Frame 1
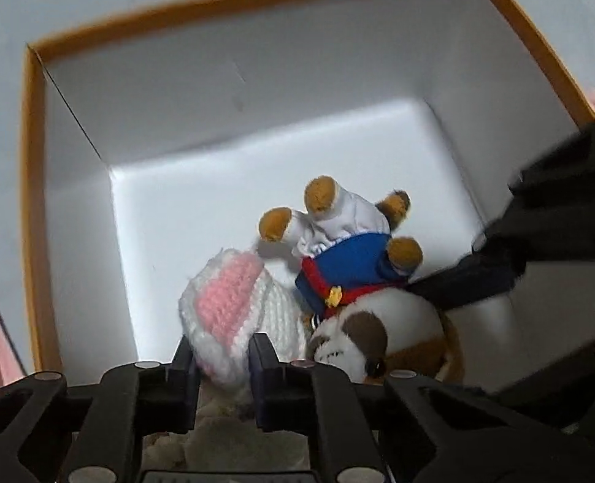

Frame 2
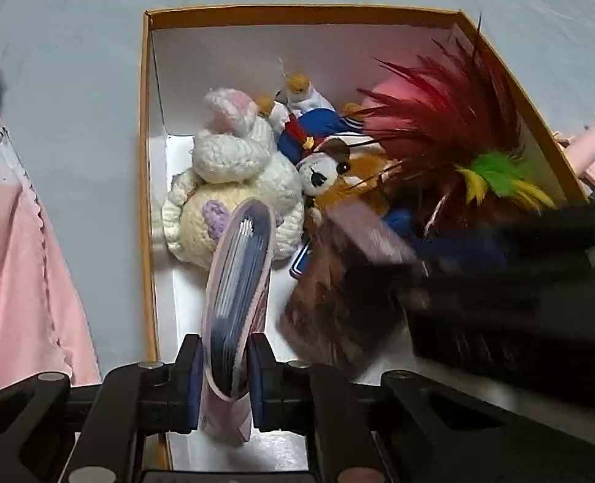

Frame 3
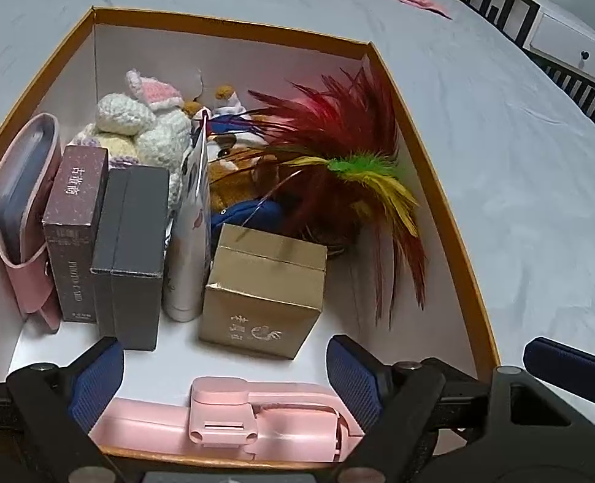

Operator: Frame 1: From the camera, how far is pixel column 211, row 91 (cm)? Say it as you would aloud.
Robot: twenty-five centimetres
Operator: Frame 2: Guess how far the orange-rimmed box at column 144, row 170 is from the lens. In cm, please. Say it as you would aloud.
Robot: nineteen centimetres
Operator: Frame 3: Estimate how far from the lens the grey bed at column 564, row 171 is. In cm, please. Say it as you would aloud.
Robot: fifty-six centimetres
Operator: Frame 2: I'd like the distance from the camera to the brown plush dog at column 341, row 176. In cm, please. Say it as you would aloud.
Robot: twenty-six centimetres
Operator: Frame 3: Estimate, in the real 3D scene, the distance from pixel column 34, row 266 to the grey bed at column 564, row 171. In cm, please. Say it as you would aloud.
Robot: sixty-four centimetres
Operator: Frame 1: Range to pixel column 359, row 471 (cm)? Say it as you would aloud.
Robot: six centimetres
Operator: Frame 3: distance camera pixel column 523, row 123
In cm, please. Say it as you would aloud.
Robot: sixty-four centimetres
